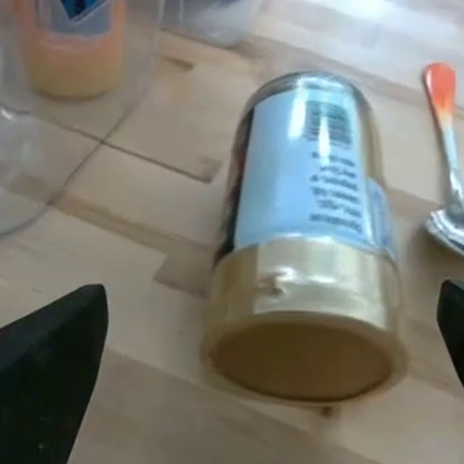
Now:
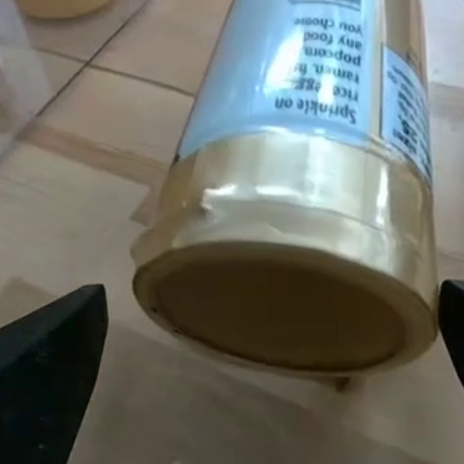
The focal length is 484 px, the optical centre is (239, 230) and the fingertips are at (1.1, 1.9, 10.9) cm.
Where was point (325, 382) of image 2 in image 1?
[316, 410]
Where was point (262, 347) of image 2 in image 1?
[281, 383]
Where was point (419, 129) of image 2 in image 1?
[390, 233]
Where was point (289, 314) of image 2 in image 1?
[311, 358]
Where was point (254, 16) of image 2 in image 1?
[281, 146]
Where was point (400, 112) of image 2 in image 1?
[382, 223]
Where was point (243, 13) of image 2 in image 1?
[268, 140]
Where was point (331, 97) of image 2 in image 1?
[344, 214]
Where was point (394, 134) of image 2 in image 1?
[381, 239]
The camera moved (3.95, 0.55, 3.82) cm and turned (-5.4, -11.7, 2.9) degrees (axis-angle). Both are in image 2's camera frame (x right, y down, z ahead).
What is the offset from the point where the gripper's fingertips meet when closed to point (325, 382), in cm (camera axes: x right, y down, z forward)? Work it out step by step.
In image 1: (316, 410)
Lens distortion: small
With the camera's turn undone = (316, 410) rotated by (5.4, 11.7, -2.9) degrees = (427, 361)
Disparity in x = 427 - 325 = 102 px
Pixels from centre = 427 - 239 = 188 px
Depth = (focal length * move right - pixels from centre * move ahead) / disparity = (484 * 3.95 - 188 * 3.82) / 102 = (1911.8 - 718.16) / 102 = 1193.64 / 102 = 11.7 cm
Right of the camera = (x - centre x) * depth / focal length = (325 - 239) * 11.7 / 484 = 2.1 cm
Down from the camera = (y - centre y) * depth / focal length = (382 - 230) * 11.7 / 484 = 3.7 cm
Offset = (right, down, depth) - fingertips = (2.1, 3.7, 11.7) - (1.1, 1.9, 10.9) = (1.0, 1.8, 0.8) cm
Would the fingertips close on that exact spot? no
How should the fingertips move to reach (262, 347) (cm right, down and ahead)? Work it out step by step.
In image 1: (281, 383)
Lens distortion: small
With the camera's turn undone = (281, 383) rotated by (5.4, 11.7, -2.9) degrees = (388, 334)
Disparity in x = 388 - 262 = 126 px
Pixels from centre = 388 - 239 = 149 px
Depth = (focal length * move right - pixels from centre * move ahead) / disparity = (484 * 3.95 - 149 * 3.82) / 126 = (1911.8 - 569.18) / 126 = 1342.62 / 126 = 10.7 cm
Right of the camera = (x - centre x) * depth / focal length = (262 - 239) * 10.7 / 484 = 0.5 cm
Down from the camera = (y - centre y) * depth / focal length = (347 - 230) * 10.7 / 484 = 2.6 cm
Offset = (right, down, depth) - fingertips = (0.5, 2.6, 10.7) - (1.1, 1.9, 10.9) = (-0.6, 0.7, -0.2) cm
Would the fingertips close on that exact spot? yes
